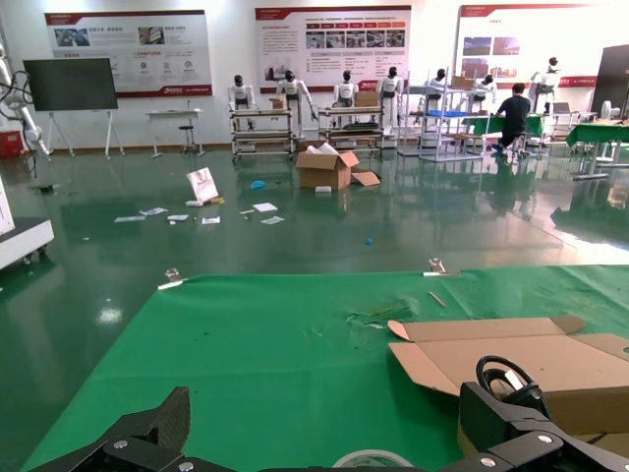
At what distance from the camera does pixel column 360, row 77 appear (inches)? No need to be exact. About 230 in from the camera.
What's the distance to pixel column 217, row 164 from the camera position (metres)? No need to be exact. I'd say 5.36 m.
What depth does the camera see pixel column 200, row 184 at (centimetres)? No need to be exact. It's roughly 370 cm from the lens.
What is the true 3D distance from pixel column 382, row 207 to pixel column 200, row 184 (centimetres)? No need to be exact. roughly 174 cm
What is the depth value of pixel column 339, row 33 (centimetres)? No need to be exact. Maybe 562 cm.
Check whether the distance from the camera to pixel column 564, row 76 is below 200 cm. no
